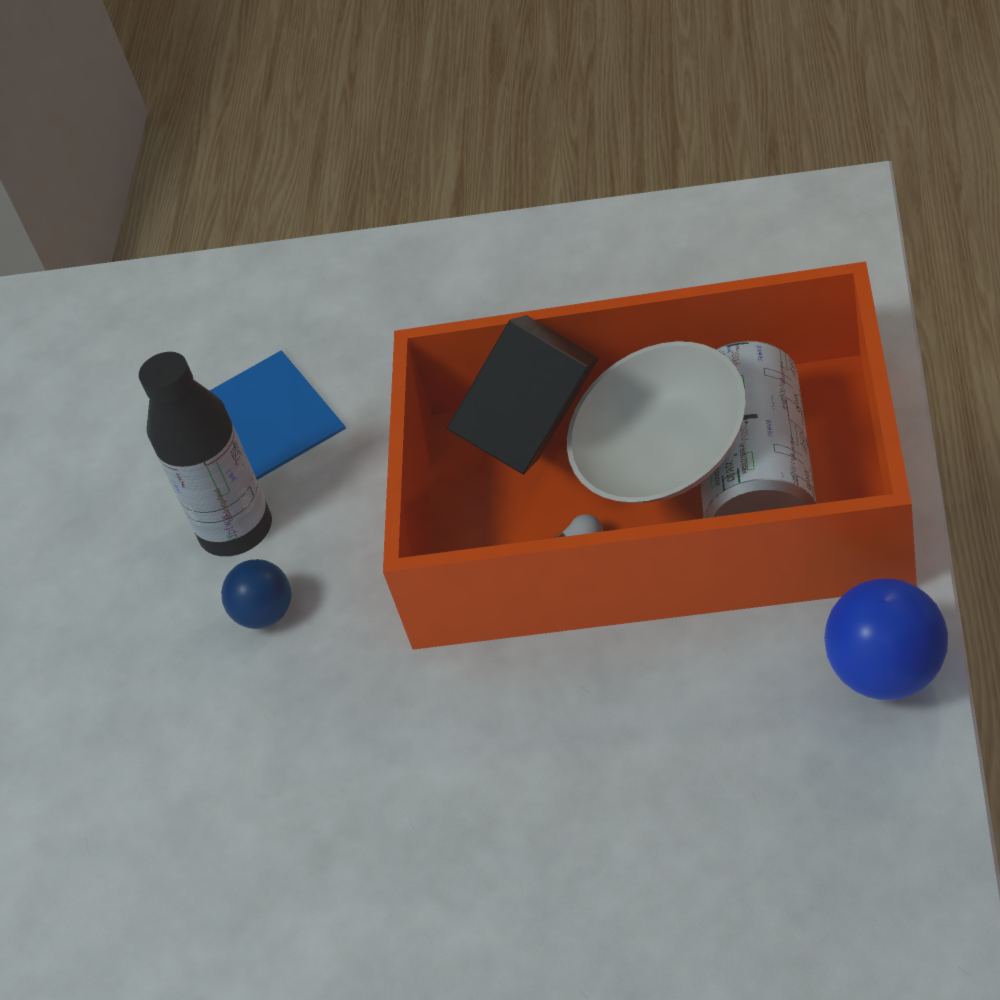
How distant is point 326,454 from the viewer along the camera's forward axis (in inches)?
51.55

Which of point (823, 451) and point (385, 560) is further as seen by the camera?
point (823, 451)

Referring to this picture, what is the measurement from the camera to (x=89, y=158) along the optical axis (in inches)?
112.03

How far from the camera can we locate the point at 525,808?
1097 millimetres

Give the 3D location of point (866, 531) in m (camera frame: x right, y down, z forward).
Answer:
(0.205, 0.018, 1.106)

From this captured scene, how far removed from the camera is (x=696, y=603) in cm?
115.4

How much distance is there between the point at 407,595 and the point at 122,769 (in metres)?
0.201

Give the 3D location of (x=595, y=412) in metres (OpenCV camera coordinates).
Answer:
(0.058, -0.053, 1.193)

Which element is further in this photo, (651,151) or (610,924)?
(651,151)

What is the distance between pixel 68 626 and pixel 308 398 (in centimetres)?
22.6

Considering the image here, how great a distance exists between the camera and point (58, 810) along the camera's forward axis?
1160 mm

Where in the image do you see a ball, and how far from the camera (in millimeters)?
[256, 594], 1190 millimeters

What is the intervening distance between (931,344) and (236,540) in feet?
4.658

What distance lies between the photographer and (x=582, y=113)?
9.546ft

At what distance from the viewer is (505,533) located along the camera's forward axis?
122.9 cm

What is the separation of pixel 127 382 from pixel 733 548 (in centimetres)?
49.6

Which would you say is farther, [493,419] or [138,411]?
[138,411]

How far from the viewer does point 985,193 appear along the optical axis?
8.622 ft
